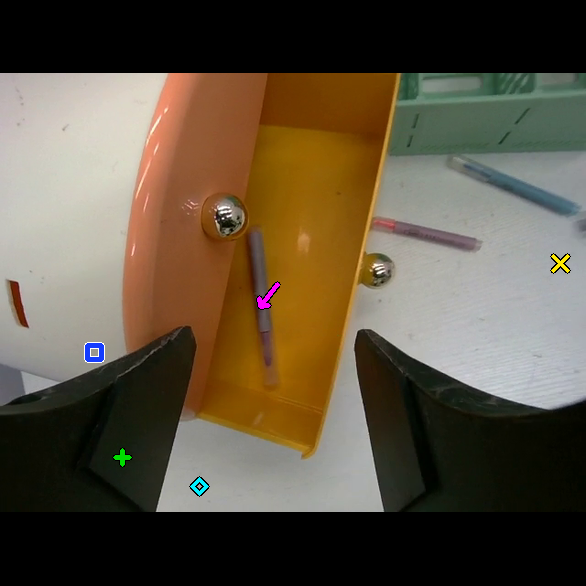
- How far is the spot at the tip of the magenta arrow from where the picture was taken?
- 27.1 cm
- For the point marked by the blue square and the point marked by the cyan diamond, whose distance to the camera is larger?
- the point marked by the cyan diamond
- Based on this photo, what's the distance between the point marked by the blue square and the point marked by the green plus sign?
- 7.6 cm
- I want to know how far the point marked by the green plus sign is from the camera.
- 9.0 cm
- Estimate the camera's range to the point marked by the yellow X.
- 32.6 cm
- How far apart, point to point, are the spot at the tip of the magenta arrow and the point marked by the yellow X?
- 27.9 cm
